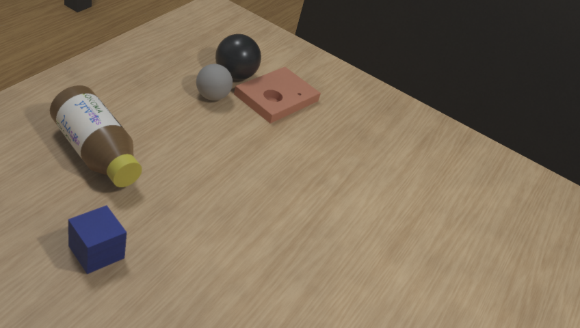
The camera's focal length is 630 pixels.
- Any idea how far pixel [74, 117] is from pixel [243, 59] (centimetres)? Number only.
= 23
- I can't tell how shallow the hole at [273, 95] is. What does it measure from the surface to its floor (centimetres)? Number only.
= 1
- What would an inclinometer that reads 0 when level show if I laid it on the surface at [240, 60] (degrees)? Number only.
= 65
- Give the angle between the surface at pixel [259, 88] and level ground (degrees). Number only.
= 0
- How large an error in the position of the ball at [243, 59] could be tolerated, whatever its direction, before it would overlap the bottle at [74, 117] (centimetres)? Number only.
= 17
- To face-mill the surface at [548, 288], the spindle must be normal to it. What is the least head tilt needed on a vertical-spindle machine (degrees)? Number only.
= 0
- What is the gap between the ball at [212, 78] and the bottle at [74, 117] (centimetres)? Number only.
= 12
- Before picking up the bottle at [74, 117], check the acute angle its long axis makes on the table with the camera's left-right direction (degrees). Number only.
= 51
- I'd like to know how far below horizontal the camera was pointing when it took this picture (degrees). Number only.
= 41
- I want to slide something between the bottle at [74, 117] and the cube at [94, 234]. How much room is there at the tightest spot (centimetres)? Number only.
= 4
